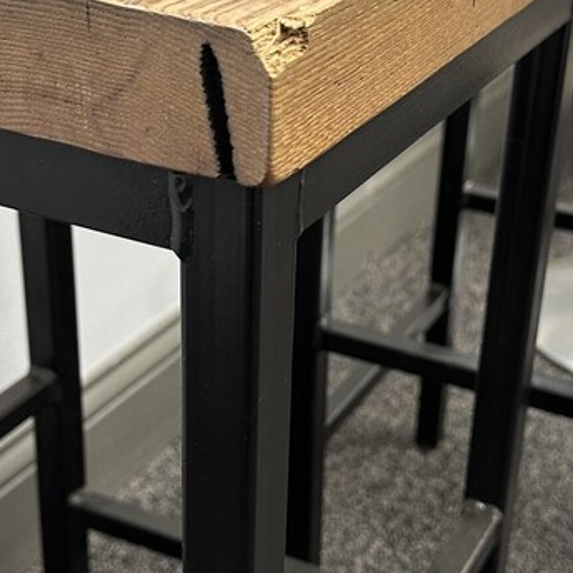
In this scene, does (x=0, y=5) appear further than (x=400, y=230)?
No

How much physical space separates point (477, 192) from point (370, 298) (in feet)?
1.30

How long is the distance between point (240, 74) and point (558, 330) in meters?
1.19

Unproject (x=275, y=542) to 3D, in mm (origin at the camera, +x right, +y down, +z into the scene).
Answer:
(-4, 90, 447)

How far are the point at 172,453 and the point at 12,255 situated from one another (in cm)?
33

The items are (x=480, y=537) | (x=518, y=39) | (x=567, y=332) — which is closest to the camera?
(x=518, y=39)

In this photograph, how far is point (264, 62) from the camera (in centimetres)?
35

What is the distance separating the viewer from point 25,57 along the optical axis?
38 cm

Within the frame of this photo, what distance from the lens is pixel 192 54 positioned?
35 centimetres

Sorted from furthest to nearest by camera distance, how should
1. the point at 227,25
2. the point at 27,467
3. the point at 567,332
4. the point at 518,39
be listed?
the point at 567,332 → the point at 27,467 → the point at 518,39 → the point at 227,25

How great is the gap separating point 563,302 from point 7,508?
2.48 ft

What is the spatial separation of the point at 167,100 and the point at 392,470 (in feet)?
3.08

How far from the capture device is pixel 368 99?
412mm

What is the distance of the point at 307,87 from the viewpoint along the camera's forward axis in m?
0.37

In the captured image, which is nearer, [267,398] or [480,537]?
[267,398]

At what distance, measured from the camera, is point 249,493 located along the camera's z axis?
1.37 feet

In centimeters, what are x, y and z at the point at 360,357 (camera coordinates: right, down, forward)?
(6, 6, 99)

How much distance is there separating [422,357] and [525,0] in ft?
1.51

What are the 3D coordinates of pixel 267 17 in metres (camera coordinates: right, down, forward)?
(-0.01, -0.07, 0.35)

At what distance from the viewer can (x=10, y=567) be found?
110 cm

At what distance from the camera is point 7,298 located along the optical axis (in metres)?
1.04

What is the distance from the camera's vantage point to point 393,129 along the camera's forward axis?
46 cm
